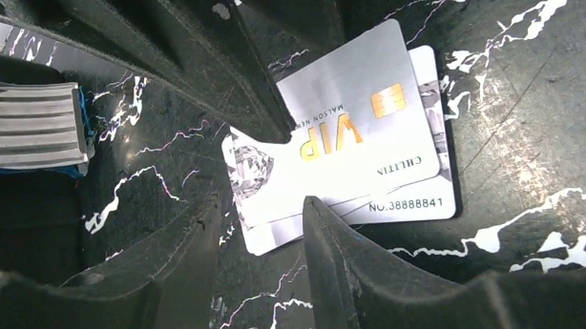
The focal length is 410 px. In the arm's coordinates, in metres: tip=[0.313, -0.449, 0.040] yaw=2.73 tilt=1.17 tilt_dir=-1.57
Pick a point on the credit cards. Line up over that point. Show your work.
Credit cards: pixel (361, 127)
Where the gripper would land: (289, 203)
Error right in the picture ≈ 0.032 m
Error up in the picture ≈ 0.026 m
Picture right, in the arm's axes = (cos(yaw), sin(yaw)) = (cos(2.73), sin(2.73)) = (-0.916, 0.400)
Picture up, in the arm's axes = (-sin(yaw), cos(yaw)) = (-0.400, -0.916)
Move = error right * picture right + error up * picture up = 0.032 * (-0.916, 0.400) + 0.026 * (-0.400, -0.916) = (-0.040, -0.011) m
Target = tip + move = (0.313, -0.449) + (-0.040, -0.011) = (0.273, -0.460) m
Length of the move = sqrt((-0.040)^2 + (-0.011)^2) = 0.041 m
Lined up already (within 0.02 m)? 0.041 >= 0.02, so no
